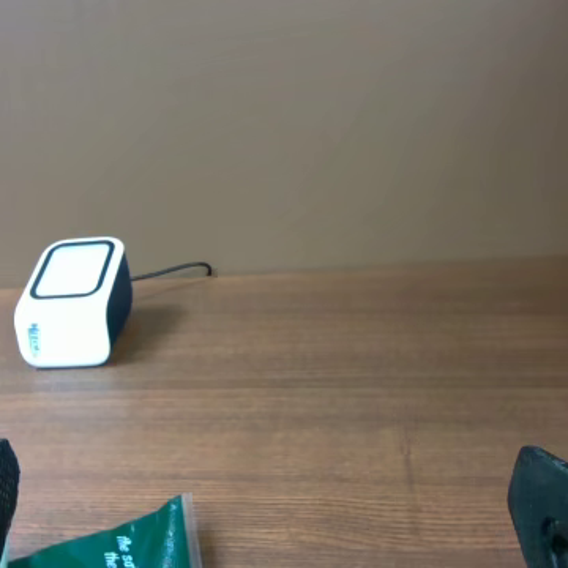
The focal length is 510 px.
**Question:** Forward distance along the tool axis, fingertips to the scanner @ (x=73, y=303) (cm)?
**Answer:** 34.4 centimetres from the fingertips.

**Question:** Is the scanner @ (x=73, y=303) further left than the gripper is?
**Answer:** Yep.

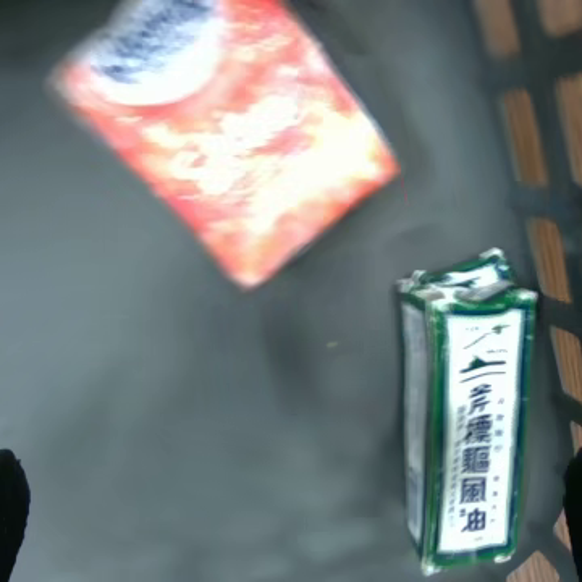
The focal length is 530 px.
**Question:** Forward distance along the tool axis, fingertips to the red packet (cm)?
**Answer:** 6.4 centimetres from the fingertips.

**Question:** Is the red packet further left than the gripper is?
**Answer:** Yep.

